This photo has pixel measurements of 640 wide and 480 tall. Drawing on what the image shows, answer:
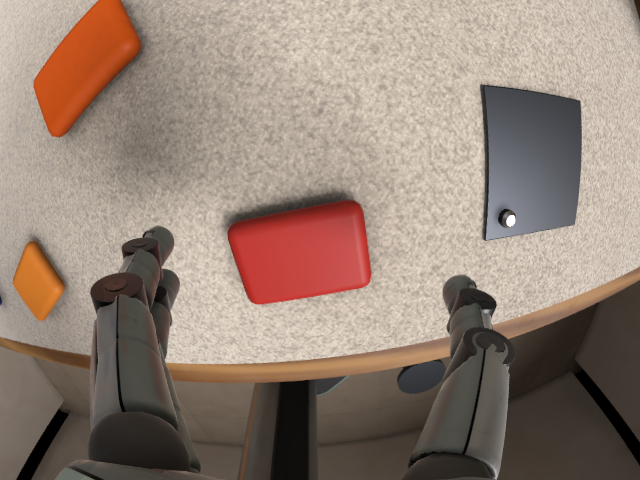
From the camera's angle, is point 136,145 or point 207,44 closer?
point 207,44

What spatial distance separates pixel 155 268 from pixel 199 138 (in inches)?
5.01

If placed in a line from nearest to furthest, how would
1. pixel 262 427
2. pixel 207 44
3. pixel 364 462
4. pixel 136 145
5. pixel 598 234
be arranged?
1. pixel 207 44
2. pixel 136 145
3. pixel 598 234
4. pixel 262 427
5. pixel 364 462

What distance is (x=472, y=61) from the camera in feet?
0.526

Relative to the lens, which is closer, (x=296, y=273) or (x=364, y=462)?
(x=296, y=273)

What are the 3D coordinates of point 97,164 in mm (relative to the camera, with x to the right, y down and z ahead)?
(-193, -65, 181)

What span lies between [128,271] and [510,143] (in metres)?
0.256

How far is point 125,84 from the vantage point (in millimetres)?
159

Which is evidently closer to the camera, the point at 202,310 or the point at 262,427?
the point at 202,310

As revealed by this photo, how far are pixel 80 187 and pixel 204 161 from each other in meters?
0.137

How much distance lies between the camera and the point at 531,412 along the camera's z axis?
134.5 cm

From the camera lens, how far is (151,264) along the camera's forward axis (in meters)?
0.087

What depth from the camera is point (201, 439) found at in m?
1.573

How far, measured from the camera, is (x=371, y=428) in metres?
1.496

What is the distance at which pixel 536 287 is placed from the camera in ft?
0.777

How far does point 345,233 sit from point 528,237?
0.184m

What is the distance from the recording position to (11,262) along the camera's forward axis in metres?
0.213

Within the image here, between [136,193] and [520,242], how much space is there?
344 millimetres

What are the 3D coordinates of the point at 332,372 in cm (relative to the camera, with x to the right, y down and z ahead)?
(1.3, 14.1, 27.4)

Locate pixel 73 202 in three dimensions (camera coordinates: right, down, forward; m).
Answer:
(-0.237, -0.036, 0.192)

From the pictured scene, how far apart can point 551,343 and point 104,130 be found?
222.1 centimetres

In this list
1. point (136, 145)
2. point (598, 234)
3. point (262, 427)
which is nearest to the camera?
point (136, 145)

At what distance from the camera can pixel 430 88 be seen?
0.170 metres
